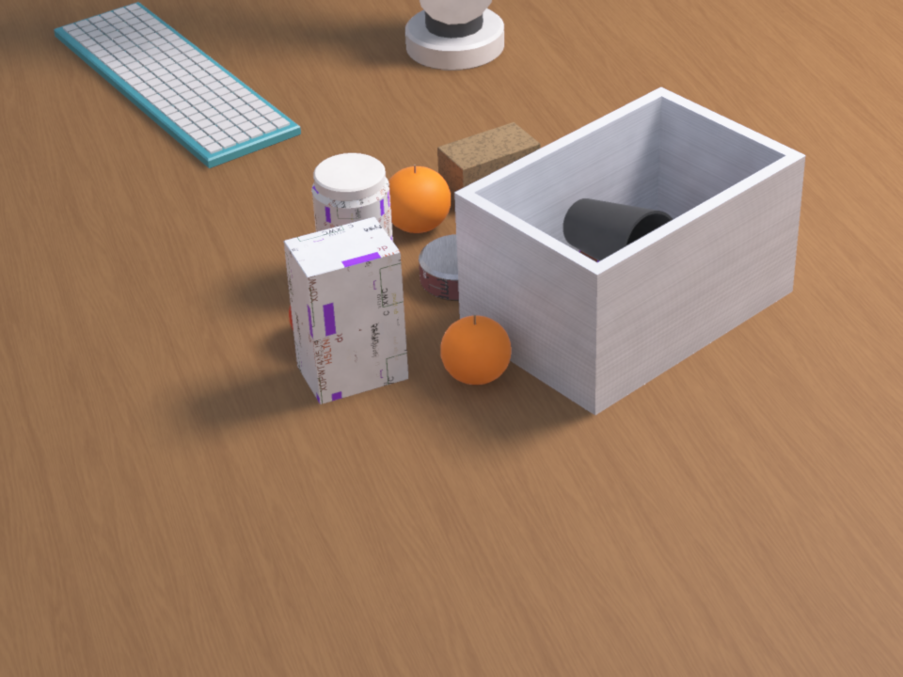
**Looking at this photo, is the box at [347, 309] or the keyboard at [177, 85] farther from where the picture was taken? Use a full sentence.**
Between the box at [347, 309] and the keyboard at [177, 85], the more distant from the lens is the keyboard.

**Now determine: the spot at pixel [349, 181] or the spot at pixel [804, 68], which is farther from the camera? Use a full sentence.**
In this photo, of the spot at pixel [349, 181] and the spot at pixel [804, 68], the more distant one is the spot at pixel [804, 68].

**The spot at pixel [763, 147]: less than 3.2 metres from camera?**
yep

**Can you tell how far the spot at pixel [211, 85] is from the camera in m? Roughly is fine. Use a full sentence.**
The z-distance from the camera to the spot at pixel [211, 85] is 2.3 metres.

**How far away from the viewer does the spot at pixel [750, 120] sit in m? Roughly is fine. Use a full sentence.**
The z-distance from the camera to the spot at pixel [750, 120] is 2.2 metres.

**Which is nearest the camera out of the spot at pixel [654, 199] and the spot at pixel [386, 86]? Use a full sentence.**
Weighing the spot at pixel [654, 199] against the spot at pixel [386, 86] for camera distance, the nearer is the spot at pixel [654, 199].

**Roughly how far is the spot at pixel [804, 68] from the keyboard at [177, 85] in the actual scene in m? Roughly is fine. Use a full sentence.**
Going straight from the spot at pixel [804, 68] to the keyboard at [177, 85] covers 0.8 metres.

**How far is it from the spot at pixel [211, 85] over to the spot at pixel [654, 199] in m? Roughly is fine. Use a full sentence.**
In the real scene, the spot at pixel [211, 85] and the spot at pixel [654, 199] are separated by 0.6 metres, point to point.

